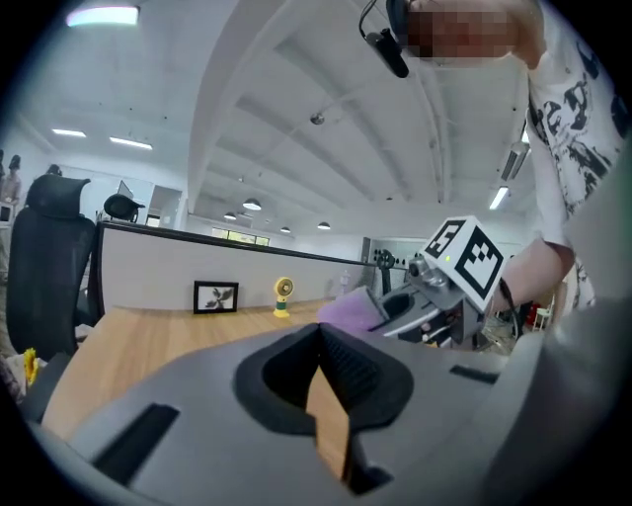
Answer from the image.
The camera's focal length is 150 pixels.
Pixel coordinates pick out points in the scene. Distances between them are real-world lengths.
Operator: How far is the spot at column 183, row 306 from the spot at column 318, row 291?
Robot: Looks like 0.663 metres.
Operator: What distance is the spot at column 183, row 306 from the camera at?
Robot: Approximately 0.379 metres.
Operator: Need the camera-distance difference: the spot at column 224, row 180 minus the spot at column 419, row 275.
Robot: Close to 4.115 metres.
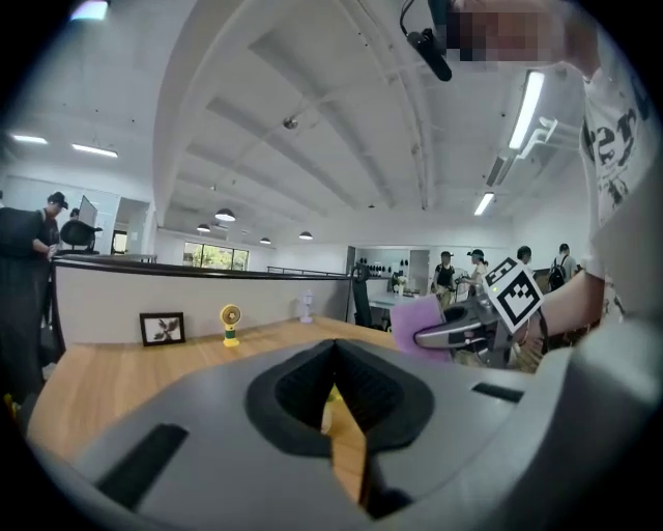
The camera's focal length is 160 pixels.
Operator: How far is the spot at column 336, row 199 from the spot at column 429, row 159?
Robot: Looks like 3.012 metres.
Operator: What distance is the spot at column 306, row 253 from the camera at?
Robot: Approximately 5.842 metres.
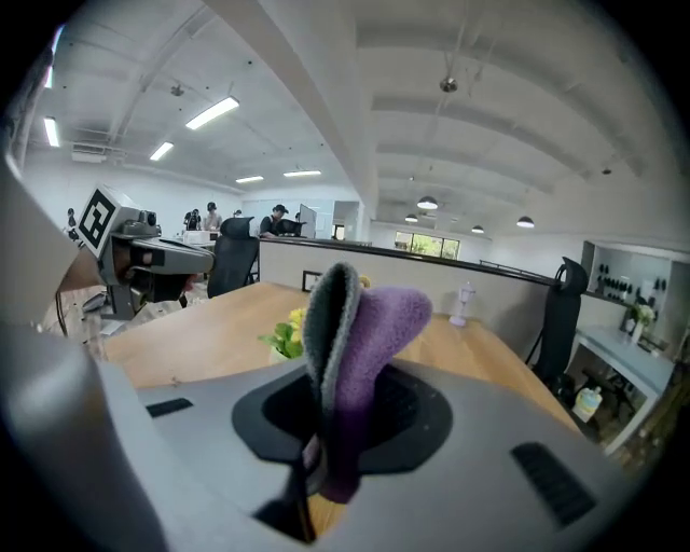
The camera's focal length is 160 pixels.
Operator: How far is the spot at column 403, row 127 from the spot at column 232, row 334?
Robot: Looks like 4.009 metres.
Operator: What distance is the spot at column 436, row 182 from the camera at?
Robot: Approximately 4.243 metres.
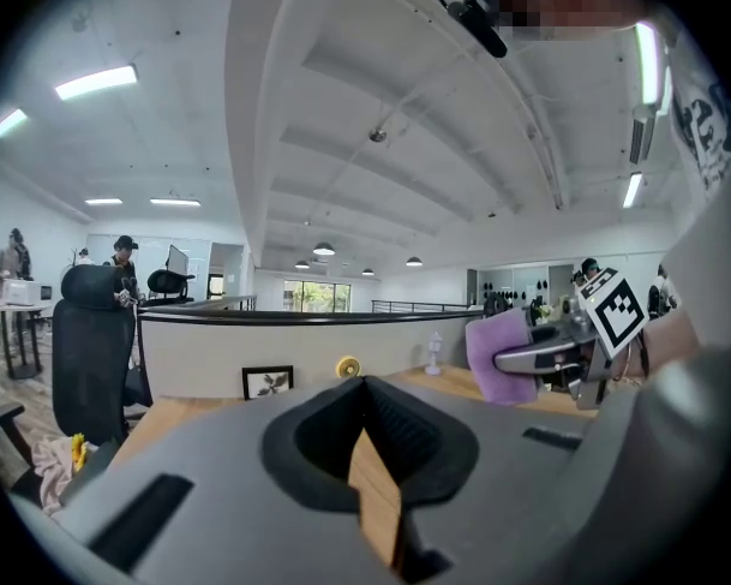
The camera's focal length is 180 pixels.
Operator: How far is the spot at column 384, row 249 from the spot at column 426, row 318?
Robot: Looks like 5.372 metres.
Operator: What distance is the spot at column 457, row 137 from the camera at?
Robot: Approximately 2.073 metres.
